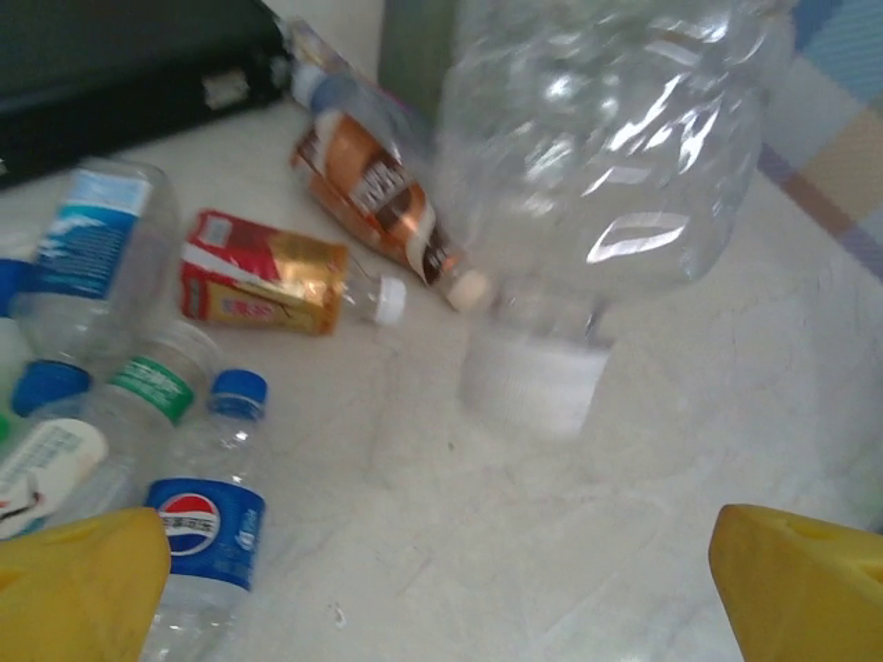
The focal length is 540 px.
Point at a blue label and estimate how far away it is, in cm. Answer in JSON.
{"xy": [213, 517], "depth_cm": 23.5}
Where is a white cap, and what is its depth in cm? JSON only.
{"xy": [393, 293], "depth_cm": 33.9}
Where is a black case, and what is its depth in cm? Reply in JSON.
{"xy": [102, 76], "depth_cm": 33.8}
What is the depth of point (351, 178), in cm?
36.2
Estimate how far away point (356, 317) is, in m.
0.363
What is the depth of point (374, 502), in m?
0.310
